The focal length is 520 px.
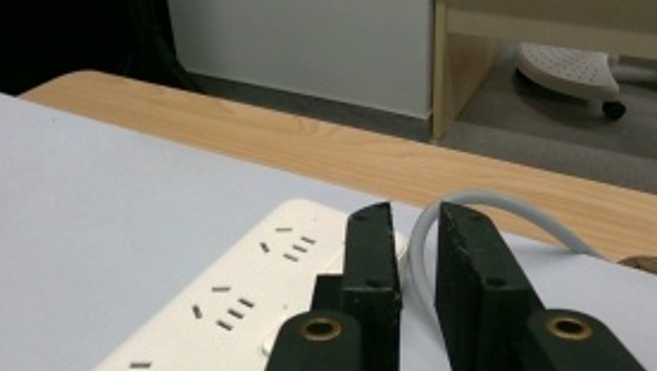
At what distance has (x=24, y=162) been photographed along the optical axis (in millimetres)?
370

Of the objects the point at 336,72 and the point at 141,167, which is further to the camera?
the point at 336,72

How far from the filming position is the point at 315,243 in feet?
0.753

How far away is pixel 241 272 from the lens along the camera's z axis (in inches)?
8.63

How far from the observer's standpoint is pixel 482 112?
1.630 metres

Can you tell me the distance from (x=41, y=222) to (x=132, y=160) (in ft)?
0.229

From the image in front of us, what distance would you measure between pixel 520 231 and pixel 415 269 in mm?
104

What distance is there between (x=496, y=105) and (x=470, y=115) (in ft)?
0.353

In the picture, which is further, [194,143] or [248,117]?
[248,117]

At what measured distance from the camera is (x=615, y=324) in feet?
0.695

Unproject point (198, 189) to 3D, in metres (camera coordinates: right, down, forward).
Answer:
(-0.079, 0.003, 0.325)

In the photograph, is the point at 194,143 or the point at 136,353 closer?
the point at 136,353

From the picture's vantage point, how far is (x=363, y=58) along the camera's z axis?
1.448 m

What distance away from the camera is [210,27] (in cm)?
160.6

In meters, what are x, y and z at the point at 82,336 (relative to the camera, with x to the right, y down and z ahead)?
(-0.110, 0.068, 0.238)

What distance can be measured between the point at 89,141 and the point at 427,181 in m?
0.241

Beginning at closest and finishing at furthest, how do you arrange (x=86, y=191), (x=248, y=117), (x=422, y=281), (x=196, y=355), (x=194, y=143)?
(x=196, y=355) → (x=422, y=281) → (x=86, y=191) → (x=194, y=143) → (x=248, y=117)

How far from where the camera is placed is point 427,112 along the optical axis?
146.0cm

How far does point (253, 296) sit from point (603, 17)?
121.3 cm

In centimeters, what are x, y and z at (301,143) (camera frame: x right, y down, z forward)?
(-2.0, -3.1, 39.8)

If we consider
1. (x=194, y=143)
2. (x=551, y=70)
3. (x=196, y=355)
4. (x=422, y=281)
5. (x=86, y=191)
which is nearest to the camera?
(x=196, y=355)

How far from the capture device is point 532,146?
1.453 meters

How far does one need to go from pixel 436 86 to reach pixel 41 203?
1.211 metres
